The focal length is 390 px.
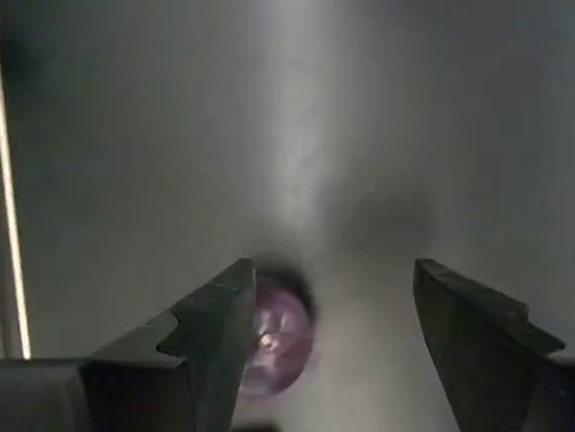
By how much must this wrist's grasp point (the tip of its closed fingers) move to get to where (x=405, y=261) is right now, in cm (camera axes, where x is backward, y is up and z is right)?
(-12.8, -1.0, 5.7)

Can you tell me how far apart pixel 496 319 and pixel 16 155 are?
12.34 inches

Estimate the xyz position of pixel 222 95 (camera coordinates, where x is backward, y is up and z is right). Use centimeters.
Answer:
(-25.2, 7.8, -4.2)

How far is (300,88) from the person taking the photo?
0.802ft

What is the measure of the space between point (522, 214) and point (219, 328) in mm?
217

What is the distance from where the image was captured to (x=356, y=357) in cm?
24.3

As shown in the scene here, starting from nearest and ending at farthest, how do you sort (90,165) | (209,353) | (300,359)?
(209,353), (300,359), (90,165)

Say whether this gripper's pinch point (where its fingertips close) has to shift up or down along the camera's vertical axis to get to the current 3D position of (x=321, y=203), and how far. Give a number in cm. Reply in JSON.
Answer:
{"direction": "up", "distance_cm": 2.6}

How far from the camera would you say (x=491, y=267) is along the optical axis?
229mm

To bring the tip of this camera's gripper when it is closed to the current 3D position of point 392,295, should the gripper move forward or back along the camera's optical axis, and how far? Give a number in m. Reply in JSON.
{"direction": "forward", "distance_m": 0.130}

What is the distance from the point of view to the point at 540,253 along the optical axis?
0.22 m

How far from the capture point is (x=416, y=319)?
23.7 cm

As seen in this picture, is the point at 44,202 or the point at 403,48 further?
the point at 44,202

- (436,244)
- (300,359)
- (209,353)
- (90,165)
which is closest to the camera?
(209,353)

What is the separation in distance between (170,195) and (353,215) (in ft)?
0.39

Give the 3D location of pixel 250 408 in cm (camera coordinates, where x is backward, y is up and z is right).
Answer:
(-25.5, -12.5, -2.3)

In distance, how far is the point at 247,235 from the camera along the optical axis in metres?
0.25

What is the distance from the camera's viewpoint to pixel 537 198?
0.735ft

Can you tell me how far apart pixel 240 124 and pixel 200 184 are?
4.6cm

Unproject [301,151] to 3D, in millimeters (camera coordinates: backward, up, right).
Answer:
(-245, 40, 9)

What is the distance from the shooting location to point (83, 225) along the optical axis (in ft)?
0.89

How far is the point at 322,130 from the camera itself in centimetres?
24.3

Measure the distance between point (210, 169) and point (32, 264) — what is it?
143mm

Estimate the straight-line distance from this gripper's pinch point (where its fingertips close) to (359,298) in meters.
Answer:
0.14

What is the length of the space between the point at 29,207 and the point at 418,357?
0.28 metres

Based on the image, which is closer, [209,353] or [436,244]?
[209,353]

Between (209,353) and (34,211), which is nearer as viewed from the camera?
(209,353)
